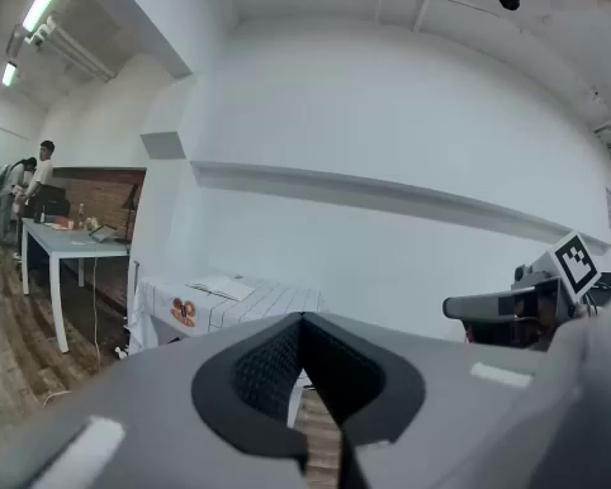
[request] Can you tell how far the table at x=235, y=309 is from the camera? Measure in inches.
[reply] The camera is separated from the table at x=235, y=309 by 28.3 in.
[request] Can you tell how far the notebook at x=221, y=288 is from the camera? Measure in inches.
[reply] The camera is separated from the notebook at x=221, y=288 by 33.9 in.
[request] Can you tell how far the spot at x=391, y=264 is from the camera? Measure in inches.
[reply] The camera is separated from the spot at x=391, y=264 by 46.3 in.
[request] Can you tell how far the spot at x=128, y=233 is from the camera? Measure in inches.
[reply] The camera is separated from the spot at x=128, y=233 by 50.5 in.
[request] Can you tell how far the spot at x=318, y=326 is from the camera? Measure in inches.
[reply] The camera is separated from the spot at x=318, y=326 by 3.9 in.
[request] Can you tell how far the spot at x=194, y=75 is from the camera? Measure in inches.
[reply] The camera is separated from the spot at x=194, y=75 by 37.9 in.
